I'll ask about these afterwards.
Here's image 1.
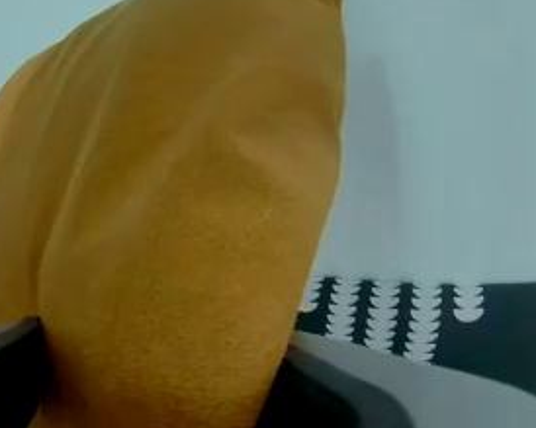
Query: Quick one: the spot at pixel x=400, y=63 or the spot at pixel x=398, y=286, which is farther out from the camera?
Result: the spot at pixel x=398, y=286
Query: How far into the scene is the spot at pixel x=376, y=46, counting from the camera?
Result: about 0.366 m
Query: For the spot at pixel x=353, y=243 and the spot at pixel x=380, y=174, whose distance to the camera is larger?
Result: the spot at pixel x=353, y=243
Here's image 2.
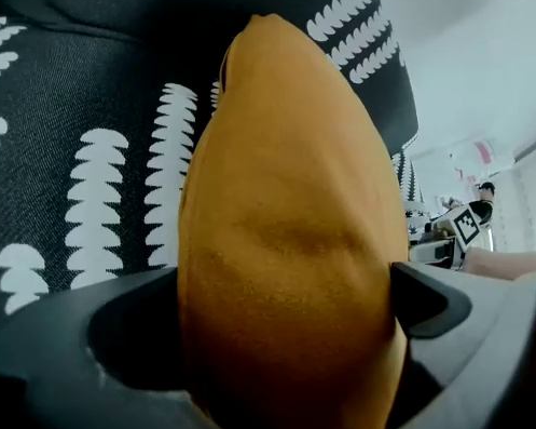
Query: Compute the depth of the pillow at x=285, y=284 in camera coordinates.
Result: about 0.073 m
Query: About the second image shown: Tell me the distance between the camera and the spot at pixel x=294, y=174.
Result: about 0.078 m
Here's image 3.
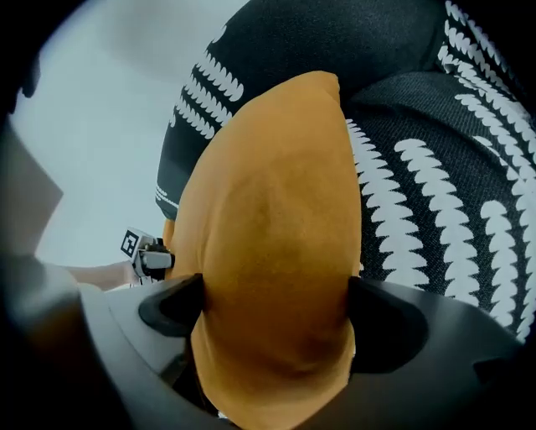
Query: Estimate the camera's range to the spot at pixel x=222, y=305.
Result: about 0.086 m
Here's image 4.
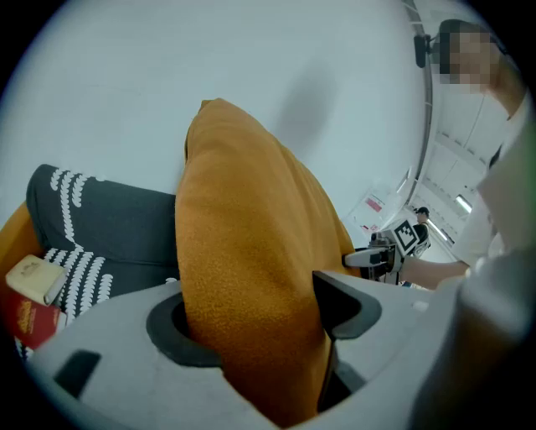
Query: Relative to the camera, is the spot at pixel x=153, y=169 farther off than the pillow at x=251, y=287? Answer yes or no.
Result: yes
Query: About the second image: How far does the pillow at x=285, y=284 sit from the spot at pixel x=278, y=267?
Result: about 0.009 m
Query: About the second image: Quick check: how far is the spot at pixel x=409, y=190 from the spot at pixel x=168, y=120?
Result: about 0.824 m
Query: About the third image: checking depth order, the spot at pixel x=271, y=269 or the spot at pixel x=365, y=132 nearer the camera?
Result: the spot at pixel x=271, y=269
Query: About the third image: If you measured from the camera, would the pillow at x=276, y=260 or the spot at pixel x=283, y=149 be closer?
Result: the pillow at x=276, y=260
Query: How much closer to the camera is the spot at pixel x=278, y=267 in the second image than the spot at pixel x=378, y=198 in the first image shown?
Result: 0.399 m
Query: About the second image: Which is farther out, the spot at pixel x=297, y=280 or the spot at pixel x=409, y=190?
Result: the spot at pixel x=409, y=190
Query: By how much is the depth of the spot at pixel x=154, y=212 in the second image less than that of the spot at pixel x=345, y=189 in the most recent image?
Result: 0.730 m
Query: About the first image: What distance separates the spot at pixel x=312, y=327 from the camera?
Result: about 0.562 m
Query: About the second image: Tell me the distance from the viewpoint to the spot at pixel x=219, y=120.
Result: about 0.091 m
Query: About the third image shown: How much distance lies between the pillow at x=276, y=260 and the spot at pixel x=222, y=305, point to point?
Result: about 0.059 m
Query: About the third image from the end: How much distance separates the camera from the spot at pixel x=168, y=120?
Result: about 0.153 m
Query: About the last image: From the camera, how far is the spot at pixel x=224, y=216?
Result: about 0.080 m
